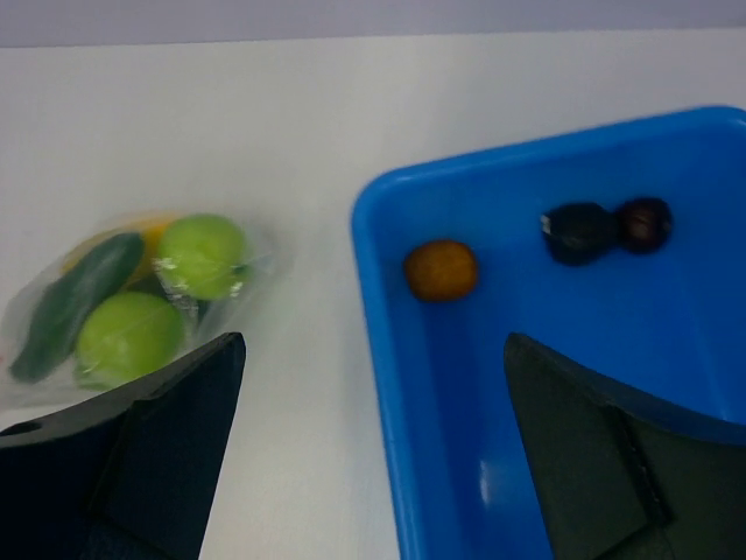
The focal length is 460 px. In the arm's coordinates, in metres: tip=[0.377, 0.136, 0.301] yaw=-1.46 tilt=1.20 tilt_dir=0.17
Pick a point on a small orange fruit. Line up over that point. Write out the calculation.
Small orange fruit: at (441, 270)
Where the gripper would land: (425, 405)
Gap right in the image ≈ 0.021 m
Gap up in the image ≈ 0.112 m
Image right, in the arm's axes = (cos(yaw), sin(yaw)) = (cos(-1.46), sin(-1.46)) = (0.111, -0.994)
Image up, in the arm's axes = (-sin(yaw), cos(yaw)) = (0.994, 0.111)
Move = gap right × image right + gap up × image up = 0.021 × (0.111, -0.994) + 0.112 × (0.994, 0.111) = (0.114, -0.008) m
Goal = tip + move = (0.377, 0.136) + (0.114, -0.008) = (0.491, 0.128) m
Distance to move = √(0.114² + (-0.008)²) = 0.114 m
Lined up before moving (within 0.02 m)? 0.114 ≥ 0.02, so no
